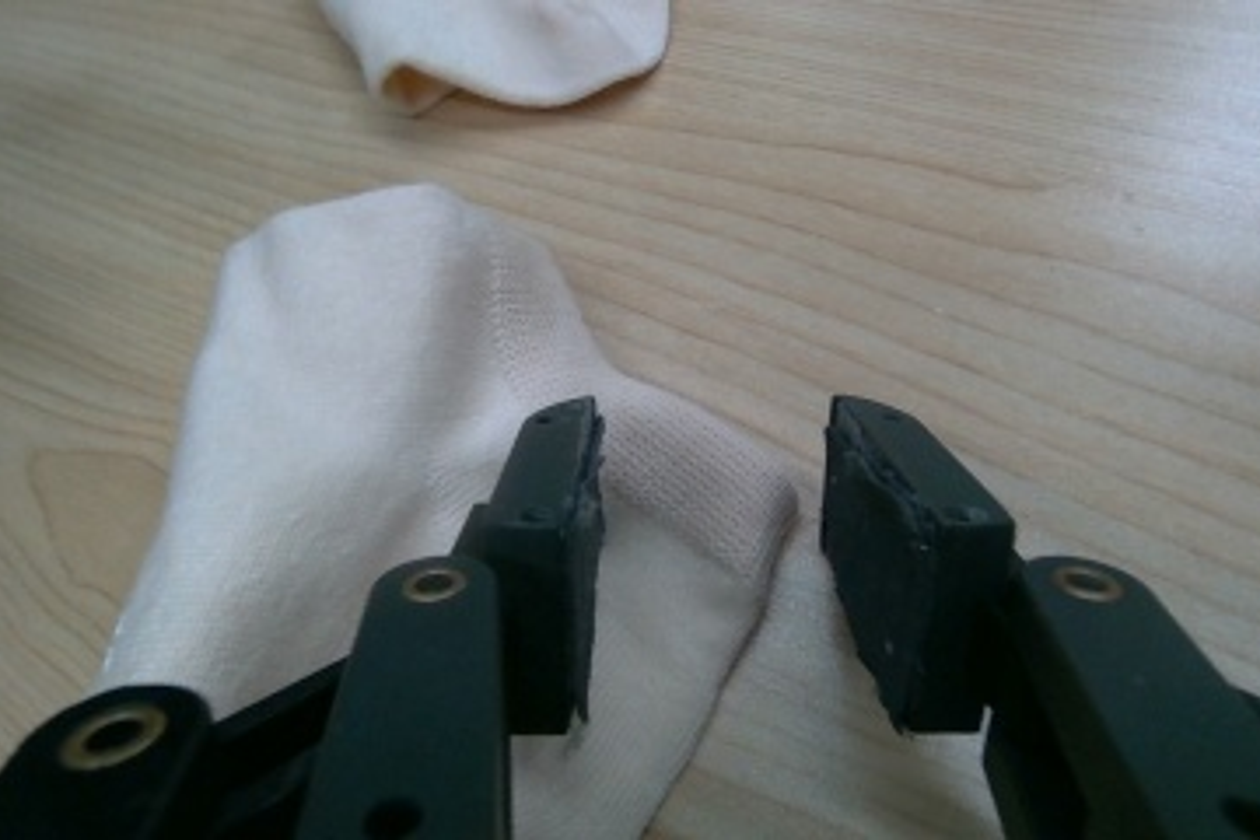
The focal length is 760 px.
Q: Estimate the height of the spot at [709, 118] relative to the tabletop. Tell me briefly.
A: It's 0.0 cm up.
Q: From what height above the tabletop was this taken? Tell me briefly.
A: It's 10.7 cm up.
